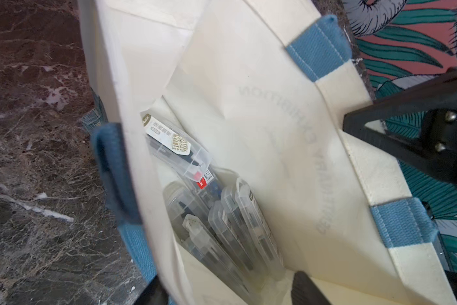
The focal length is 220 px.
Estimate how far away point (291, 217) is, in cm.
27.2
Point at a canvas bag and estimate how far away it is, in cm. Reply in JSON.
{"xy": [203, 53], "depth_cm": 19.7}
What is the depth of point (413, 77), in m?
0.611
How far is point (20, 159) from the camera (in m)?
0.247
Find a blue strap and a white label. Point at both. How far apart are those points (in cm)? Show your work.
Blue strap: at (406, 226), depth ≈ 18.6 cm
White label: at (155, 129), depth ≈ 25.4 cm
Difference in the image plane ≈ 25.3 cm
Depth difference = 25.4 - 18.6 = 6.8 cm
Straight-line distance = sqrt(difference in the image plane^2 + depth difference^2) = sqrt(25.3^2 + 6.8^2) = 26.2 cm
